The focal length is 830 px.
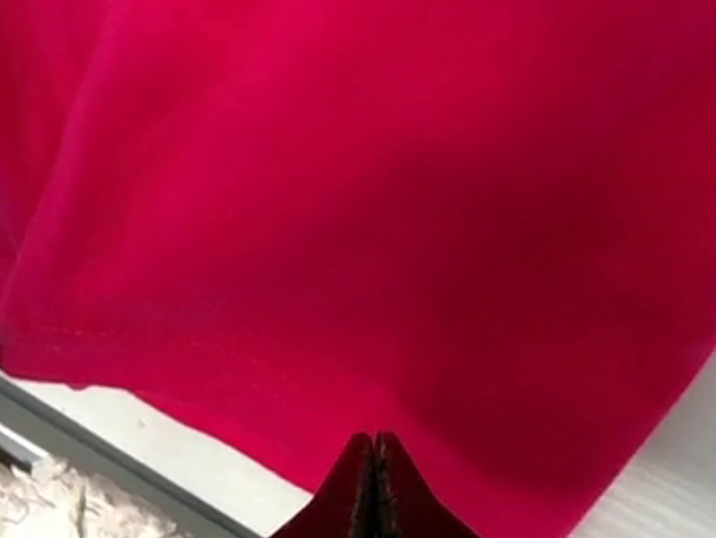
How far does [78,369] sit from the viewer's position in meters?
0.182

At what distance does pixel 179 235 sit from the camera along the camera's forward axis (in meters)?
0.155

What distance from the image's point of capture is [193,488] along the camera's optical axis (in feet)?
0.727

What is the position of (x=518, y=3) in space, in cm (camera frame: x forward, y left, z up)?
(11.8, -2.3, 3.7)

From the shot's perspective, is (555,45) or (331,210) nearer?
(555,45)

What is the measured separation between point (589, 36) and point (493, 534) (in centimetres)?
10.0

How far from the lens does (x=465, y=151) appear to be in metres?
0.131

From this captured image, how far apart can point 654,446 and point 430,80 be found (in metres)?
0.078

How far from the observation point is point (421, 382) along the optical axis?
0.157 meters

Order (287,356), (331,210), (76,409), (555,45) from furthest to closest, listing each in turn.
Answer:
(76,409), (287,356), (331,210), (555,45)

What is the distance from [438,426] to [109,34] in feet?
0.305

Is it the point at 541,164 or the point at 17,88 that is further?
the point at 17,88

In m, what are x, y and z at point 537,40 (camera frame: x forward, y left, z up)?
(0.119, -0.026, 0.032)

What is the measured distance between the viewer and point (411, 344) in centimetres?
15.4

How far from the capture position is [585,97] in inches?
4.76

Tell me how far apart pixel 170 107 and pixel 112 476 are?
128 millimetres

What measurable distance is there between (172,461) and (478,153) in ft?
0.434

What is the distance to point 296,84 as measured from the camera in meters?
0.137

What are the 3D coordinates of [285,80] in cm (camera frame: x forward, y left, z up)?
(13.8, 1.2, 3.1)

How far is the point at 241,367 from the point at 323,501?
68 mm

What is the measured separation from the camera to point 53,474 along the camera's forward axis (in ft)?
0.785

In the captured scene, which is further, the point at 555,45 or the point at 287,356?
the point at 287,356

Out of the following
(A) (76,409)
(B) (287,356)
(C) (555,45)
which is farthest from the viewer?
(A) (76,409)
